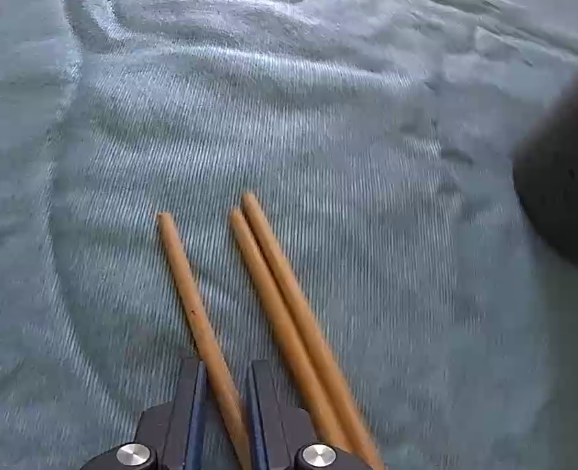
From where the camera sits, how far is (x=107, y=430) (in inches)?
4.28

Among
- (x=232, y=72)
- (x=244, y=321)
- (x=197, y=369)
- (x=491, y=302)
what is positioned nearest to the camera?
(x=197, y=369)

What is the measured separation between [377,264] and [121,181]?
98 mm

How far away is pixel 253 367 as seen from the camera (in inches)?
4.48

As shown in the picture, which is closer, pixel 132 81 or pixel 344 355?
pixel 344 355

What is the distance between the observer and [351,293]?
0.471 feet

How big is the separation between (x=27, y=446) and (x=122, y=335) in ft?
0.161

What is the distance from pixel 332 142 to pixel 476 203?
0.068 meters

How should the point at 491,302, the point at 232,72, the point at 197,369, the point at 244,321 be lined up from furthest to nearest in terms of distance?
the point at 232,72 > the point at 491,302 > the point at 244,321 > the point at 197,369

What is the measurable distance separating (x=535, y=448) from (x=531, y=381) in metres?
0.027

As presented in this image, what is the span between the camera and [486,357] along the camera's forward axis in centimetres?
14.2

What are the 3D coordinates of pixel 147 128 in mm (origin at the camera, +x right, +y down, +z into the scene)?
(-55, -43, 159)

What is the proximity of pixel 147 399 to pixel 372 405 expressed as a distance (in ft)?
0.235

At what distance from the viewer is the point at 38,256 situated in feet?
0.420

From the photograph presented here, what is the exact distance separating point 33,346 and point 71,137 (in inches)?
3.35

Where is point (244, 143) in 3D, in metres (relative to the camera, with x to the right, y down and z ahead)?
(-0.017, -0.036, 0.163)

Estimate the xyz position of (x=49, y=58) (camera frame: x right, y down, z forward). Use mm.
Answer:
(-114, -90, 171)

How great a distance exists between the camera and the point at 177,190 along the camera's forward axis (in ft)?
0.488

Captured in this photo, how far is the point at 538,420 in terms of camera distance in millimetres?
134

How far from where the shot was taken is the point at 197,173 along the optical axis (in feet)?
0.504

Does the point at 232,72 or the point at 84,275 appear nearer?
the point at 84,275

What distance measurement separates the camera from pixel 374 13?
22.5 cm

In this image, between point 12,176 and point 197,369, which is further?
point 12,176
